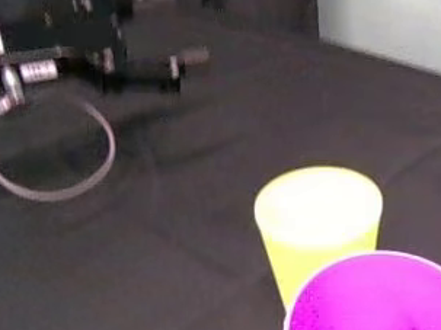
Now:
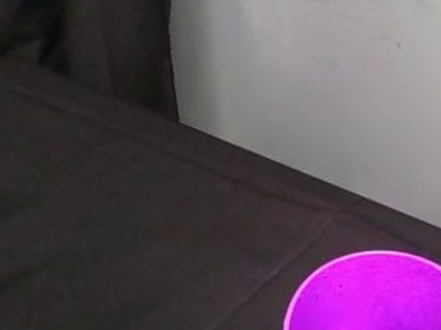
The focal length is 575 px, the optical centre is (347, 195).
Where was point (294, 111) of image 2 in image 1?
[425, 50]
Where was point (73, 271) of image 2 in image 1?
[264, 142]
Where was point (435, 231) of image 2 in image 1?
out of view
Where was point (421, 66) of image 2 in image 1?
out of view
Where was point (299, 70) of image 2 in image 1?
[431, 9]
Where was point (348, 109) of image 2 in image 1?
out of view
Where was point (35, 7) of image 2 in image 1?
out of view
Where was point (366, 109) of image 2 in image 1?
out of view
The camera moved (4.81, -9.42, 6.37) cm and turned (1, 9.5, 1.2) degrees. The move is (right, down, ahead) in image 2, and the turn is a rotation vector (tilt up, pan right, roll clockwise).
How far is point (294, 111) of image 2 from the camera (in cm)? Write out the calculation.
Same point in image 1: (425, 50)
Lens distortion: small
Corrected for the turn = (425, 50) rotated by (-1, -9.5, -1.2) degrees = (326, 61)
Disparity in y = 61 - 111 = -50 px
Pixels from centre = 61 - 195 = -134 px
Depth = (focal length * move down - pixels from centre * move ahead) / disparity = (575 * (-9.42) - (-134) * 6.37) / (-50) = (-5416.5 - (-853.58)) / (-50) = -4562.92 / (-50) = 91.3 cm
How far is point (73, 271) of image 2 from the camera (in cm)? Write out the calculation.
Same point in image 1: (264, 142)
Lens distortion: small
Corrected for the turn = (264, 142) rotated by (-1, -9.5, -1.2) degrees = (162, 153)
Disparity in y = 153 - 271 = -118 px
Pixels from centre = 153 - 195 = -42 px
Depth = (focal length * move down - pixels from centre * move ahead) / disparity = (575 * (-9.42) - (-42) * 6.37) / (-118) = (-5416.5 - (-267.54)) / (-118) = -5148.96 / (-118) = 43.6 cm
